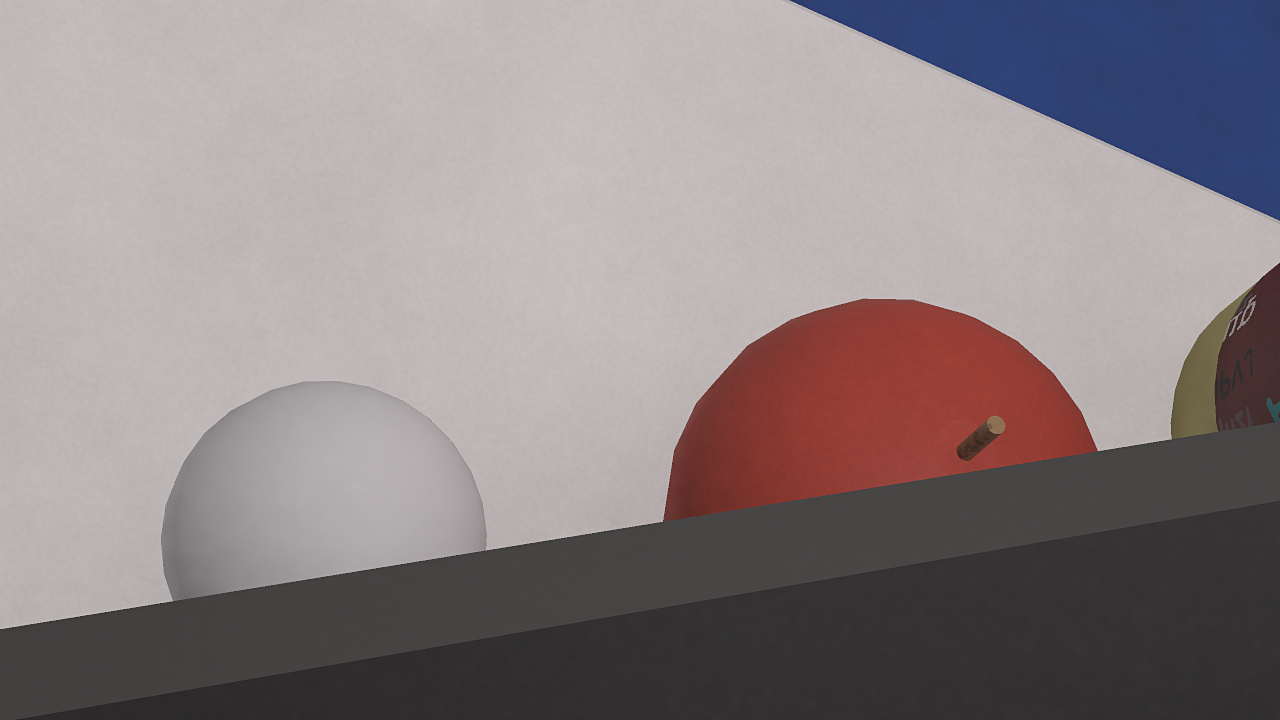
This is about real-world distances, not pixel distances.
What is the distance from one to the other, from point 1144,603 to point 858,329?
0.363 feet

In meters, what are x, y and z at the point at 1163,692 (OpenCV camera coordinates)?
(0.061, 0.039, 0.354)

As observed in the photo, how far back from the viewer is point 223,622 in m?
0.236

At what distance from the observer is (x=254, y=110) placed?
445mm

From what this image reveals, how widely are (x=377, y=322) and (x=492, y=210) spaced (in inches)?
1.03

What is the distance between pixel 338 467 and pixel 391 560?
14mm

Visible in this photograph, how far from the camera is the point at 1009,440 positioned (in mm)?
396

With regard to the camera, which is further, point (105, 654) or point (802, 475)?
point (802, 475)

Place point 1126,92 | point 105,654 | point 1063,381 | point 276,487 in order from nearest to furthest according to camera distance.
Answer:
point 105,654
point 276,487
point 1063,381
point 1126,92

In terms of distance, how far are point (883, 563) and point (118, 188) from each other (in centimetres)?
20.7

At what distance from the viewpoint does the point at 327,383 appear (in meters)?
0.397

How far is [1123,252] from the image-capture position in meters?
0.481

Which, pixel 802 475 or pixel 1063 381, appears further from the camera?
pixel 1063 381

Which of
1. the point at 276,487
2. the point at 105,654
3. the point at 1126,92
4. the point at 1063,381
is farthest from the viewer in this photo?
the point at 1126,92

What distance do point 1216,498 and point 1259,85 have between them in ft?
4.185

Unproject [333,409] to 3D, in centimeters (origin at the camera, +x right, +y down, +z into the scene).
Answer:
(-3.9, 0.6, 38.9)

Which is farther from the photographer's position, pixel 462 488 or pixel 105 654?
pixel 462 488

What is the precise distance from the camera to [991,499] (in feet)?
0.855

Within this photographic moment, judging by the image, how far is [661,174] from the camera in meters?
0.461

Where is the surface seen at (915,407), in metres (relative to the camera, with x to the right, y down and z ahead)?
(0.036, 0.006, 0.394)

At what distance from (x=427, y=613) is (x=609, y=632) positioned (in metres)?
0.018

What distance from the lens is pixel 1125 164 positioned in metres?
0.487

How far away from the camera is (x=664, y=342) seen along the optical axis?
0.450m
